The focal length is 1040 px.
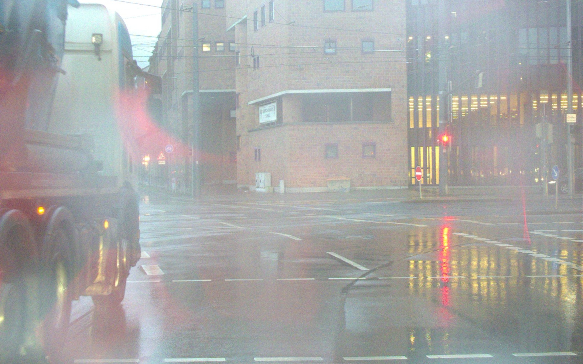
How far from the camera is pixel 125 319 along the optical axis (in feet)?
33.9

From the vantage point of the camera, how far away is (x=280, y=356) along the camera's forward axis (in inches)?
331

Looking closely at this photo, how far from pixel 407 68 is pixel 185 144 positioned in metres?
20.7

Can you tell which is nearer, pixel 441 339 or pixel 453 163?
pixel 441 339

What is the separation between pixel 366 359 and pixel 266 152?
6716cm

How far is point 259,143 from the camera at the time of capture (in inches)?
3067

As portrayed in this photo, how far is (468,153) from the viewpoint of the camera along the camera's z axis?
64.7 m

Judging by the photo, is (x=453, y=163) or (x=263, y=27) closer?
(x=453, y=163)

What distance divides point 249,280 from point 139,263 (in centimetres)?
273

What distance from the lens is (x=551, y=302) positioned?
41980 millimetres

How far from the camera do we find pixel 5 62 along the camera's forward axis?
6.16m

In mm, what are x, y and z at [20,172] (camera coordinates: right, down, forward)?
(-1637, -34, 6334)

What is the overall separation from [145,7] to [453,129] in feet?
160

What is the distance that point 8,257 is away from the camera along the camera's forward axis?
635cm

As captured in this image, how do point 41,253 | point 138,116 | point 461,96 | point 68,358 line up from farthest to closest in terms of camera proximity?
point 461,96 → point 138,116 → point 68,358 → point 41,253

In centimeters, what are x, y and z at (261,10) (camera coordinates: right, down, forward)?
(-208, -1225, 7643)

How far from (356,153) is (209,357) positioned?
5873 centimetres

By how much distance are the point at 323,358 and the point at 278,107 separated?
211 ft

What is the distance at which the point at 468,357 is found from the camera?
8.31 metres

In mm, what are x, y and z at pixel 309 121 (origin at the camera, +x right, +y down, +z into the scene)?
(1271, -3638, 66712)

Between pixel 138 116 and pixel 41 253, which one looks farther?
pixel 138 116

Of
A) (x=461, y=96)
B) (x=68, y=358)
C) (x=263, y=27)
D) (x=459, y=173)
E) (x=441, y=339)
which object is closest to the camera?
(x=68, y=358)

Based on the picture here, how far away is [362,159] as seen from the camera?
66.6 m
